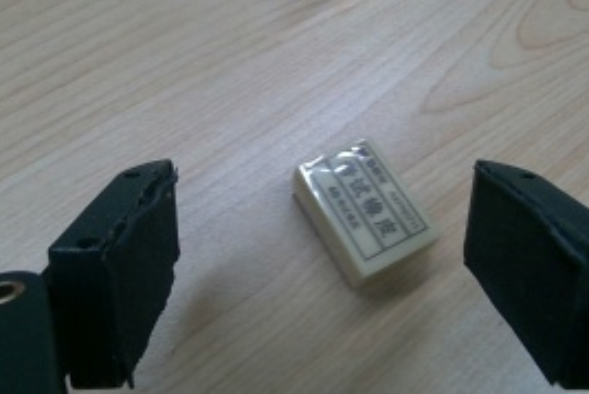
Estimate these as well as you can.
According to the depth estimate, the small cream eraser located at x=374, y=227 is 116mm from the camera.
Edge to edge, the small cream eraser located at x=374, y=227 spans 24mm.
